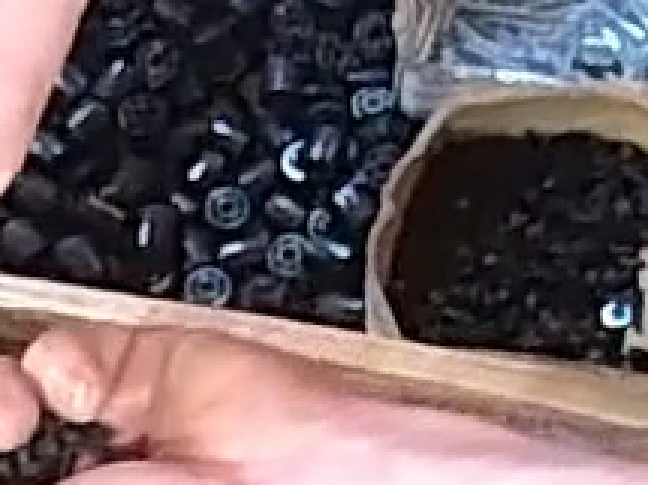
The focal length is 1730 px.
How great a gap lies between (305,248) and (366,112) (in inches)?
2.97

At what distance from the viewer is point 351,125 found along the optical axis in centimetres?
80.7

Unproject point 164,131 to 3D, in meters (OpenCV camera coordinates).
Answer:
(-0.076, -0.053, 0.816)

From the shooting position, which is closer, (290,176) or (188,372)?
(188,372)

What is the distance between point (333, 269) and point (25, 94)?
1.425 ft

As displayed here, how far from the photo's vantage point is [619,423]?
60.0 cm

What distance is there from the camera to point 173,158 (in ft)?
2.661

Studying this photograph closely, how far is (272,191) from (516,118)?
0.120 m

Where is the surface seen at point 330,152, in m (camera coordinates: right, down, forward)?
(0.003, -0.042, 0.804)

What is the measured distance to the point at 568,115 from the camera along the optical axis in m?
0.767

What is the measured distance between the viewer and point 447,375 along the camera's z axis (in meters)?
0.600

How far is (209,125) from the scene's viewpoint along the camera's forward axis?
82.2 cm

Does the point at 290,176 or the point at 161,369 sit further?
the point at 290,176

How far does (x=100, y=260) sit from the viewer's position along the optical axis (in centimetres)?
77.7

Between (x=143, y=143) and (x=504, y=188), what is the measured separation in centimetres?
17.0

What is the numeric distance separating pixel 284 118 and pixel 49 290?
0.236m

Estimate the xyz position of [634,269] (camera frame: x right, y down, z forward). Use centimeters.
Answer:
(13.6, 1.2, 76.6)

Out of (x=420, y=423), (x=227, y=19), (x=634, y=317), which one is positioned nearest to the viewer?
(x=420, y=423)

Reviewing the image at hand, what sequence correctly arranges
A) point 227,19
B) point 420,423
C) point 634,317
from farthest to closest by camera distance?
1. point 227,19
2. point 634,317
3. point 420,423

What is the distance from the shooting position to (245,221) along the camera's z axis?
2.608 ft

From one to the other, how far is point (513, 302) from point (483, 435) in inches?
13.46

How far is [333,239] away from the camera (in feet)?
2.542

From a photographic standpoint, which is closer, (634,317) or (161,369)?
(161,369)
